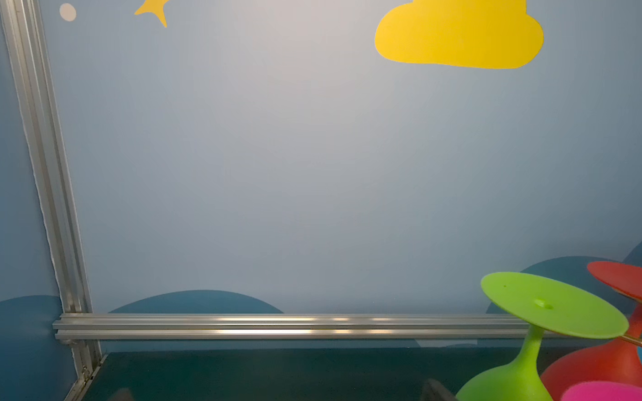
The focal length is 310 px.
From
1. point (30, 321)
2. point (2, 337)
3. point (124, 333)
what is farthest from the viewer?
point (124, 333)

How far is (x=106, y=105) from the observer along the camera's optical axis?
41.2 cm

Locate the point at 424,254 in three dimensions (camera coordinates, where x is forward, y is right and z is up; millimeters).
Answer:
(584, 180, -95)

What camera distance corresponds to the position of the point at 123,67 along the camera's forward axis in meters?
0.406

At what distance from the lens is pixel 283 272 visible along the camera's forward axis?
536 millimetres

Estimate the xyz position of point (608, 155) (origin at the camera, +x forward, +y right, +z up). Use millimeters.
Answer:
(601, 471, 67)

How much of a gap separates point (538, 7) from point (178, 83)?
52.2 centimetres

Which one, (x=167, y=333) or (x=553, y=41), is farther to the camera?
(x=553, y=41)

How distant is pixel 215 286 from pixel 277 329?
129 mm

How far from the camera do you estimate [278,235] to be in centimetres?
51.6

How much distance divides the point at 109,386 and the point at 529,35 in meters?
0.810

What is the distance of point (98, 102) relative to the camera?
0.409m

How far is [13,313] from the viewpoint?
1.141 ft

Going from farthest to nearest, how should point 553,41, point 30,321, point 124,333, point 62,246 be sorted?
point 553,41
point 124,333
point 62,246
point 30,321

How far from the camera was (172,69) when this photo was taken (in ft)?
1.379

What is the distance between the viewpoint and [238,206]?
0.488 m

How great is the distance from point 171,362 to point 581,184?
767mm

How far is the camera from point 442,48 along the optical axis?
0.494m

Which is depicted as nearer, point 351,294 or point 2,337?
point 2,337

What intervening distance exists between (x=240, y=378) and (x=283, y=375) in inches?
2.89

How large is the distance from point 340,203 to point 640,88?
493 mm

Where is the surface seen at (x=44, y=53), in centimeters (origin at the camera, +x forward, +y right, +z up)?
(37.9, -37.7, 18.7)

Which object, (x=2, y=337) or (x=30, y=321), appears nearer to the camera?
(x=2, y=337)
